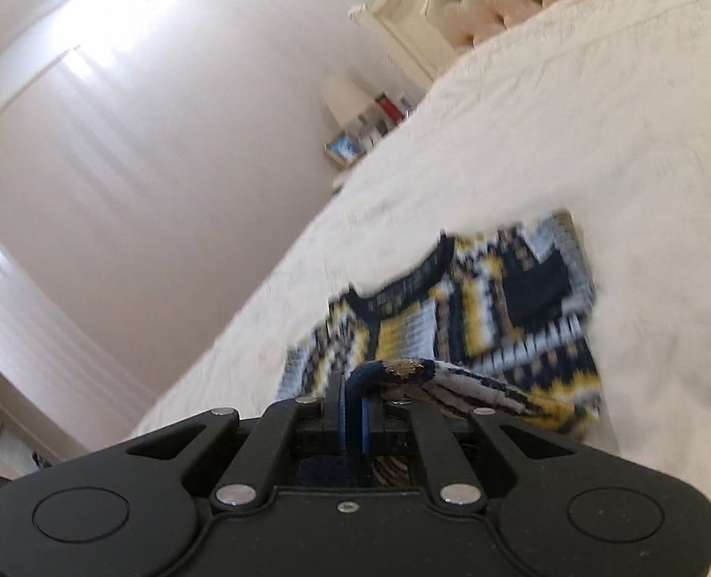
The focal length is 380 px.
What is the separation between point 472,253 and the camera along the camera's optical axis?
43.1cm

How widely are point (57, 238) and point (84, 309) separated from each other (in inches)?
12.50

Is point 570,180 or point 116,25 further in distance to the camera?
point 116,25

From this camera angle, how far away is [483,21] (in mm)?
990

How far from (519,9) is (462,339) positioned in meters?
1.152

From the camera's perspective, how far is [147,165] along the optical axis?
1381mm

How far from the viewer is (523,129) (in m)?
0.573

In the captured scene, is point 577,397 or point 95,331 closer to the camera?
point 577,397

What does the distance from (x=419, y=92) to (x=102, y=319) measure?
1642 mm

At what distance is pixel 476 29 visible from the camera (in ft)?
3.388

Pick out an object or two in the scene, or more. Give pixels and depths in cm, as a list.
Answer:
- bedspread [601, 114]: 42.5 cm

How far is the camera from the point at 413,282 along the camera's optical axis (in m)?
0.485

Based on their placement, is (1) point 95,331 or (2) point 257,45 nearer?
(1) point 95,331

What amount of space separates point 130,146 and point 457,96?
1309mm

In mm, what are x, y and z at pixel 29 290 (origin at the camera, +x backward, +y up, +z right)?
(-1126, 2, -1322)

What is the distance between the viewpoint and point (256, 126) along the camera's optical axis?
161.3 centimetres

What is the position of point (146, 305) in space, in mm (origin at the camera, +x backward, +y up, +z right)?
(-1377, -65, -845)

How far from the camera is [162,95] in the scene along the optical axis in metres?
1.401
